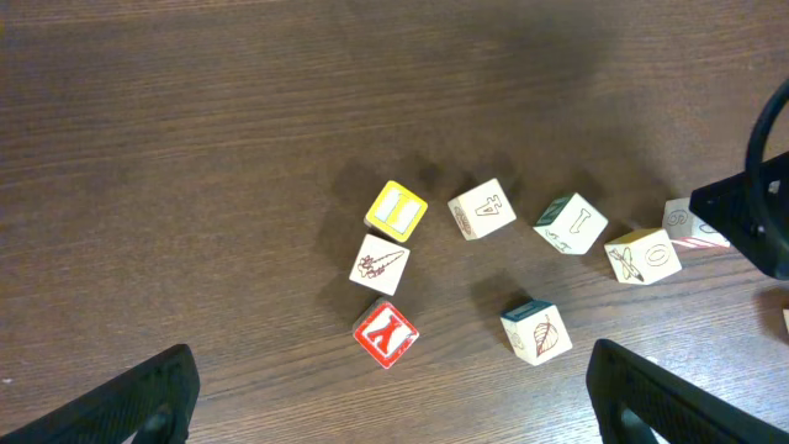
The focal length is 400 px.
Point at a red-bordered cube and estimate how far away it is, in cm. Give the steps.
Pixel: (385, 332)
Opposite edges: (364, 313), (404, 352)
Size in pixels = sqrt((404 - 364)^2 + (352 - 313)^2) = 56 px
Real size: about 3.4 cm
Distance from the camera = focal length * real size / size in pixels = 400 * 3.4 / 56 = 24.3 cm
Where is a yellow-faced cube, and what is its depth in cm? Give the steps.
Pixel: (396, 213)
Opposite edges: (383, 232), (409, 191)
Size in pixels = sqrt((409 - 383)^2 + (232 - 191)^2) = 49 px
Real size: about 3.0 cm
Distance from the camera = focal length * real size / size in pixels = 400 * 3.0 / 49 = 24.5 cm
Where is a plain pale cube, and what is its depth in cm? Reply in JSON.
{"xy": [642, 254], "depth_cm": 26.9}
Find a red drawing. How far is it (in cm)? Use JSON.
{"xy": [367, 263], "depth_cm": 24.8}
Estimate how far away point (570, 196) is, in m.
0.270
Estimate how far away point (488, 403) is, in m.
0.279
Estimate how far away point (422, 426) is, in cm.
27.2
